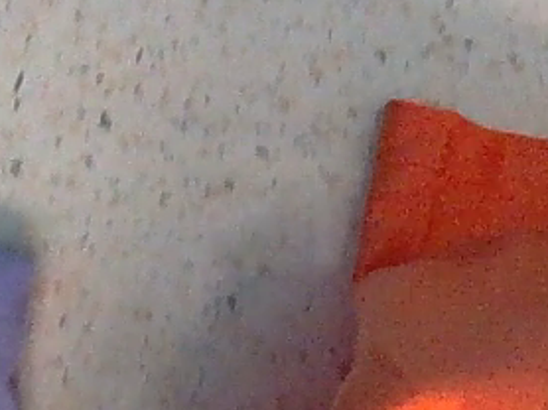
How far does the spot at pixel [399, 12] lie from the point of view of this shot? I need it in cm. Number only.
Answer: 22.2
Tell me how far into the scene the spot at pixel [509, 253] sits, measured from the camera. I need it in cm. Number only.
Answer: 20.8
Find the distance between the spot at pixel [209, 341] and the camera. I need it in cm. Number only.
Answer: 21.5
